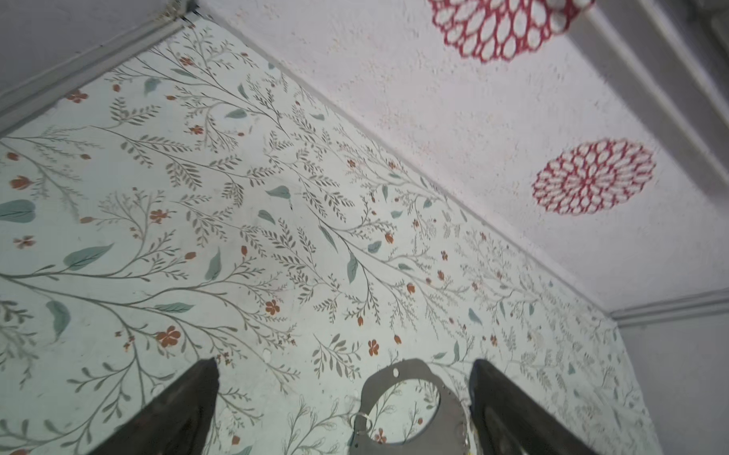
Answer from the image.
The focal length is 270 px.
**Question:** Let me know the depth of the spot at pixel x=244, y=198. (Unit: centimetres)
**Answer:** From where the picture was taken, the spot at pixel x=244, y=198 is about 30.1cm away.

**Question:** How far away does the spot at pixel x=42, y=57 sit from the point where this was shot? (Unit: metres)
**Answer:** From where the picture was taken, the spot at pixel x=42, y=57 is about 0.259m away.

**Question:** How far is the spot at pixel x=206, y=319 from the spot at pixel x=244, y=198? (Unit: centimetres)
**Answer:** The distance of the spot at pixel x=206, y=319 from the spot at pixel x=244, y=198 is about 12.9cm.

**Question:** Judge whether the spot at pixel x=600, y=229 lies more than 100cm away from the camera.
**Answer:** No

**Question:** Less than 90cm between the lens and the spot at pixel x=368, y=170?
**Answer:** Yes

